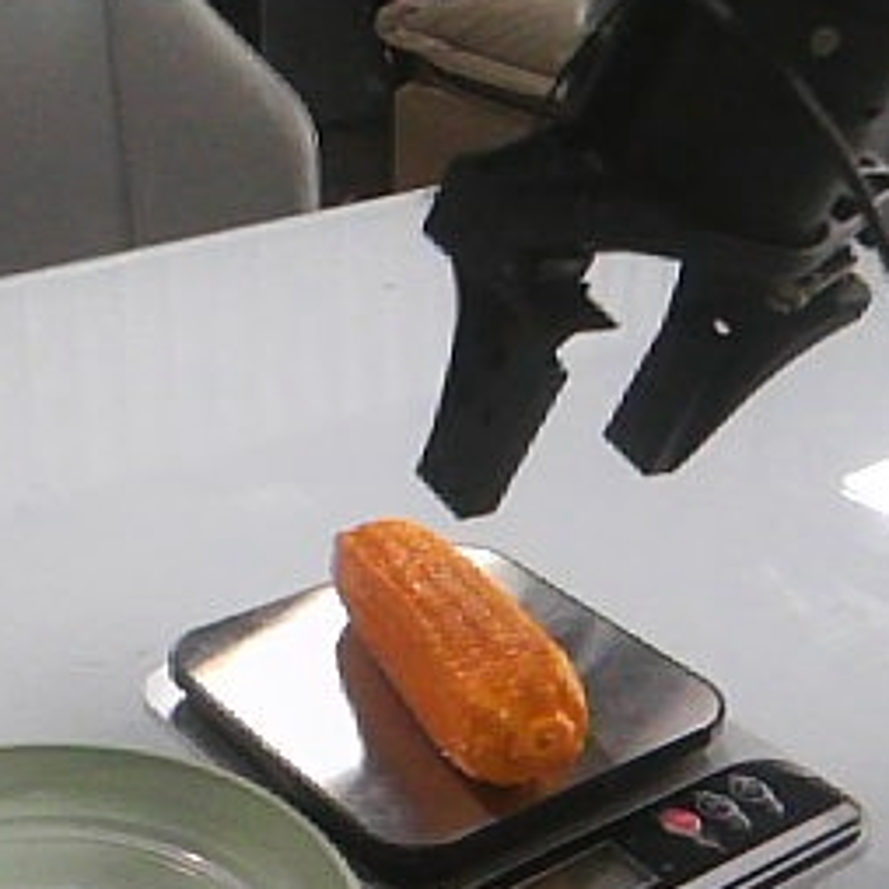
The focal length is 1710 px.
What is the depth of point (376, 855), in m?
0.479
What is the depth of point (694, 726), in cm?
52.8
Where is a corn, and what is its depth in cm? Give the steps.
Pixel: (488, 684)
Opposite edges: (399, 694), (517, 600)
Apparent size = √((517 − 399)² + (694 − 600)²) = 151 px
Physical size ≈ 4.5 cm
Distance = focal length × physical size / apparent size = 1710 × 4.5 / 151 = 51.0 cm
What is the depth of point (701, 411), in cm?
45.3
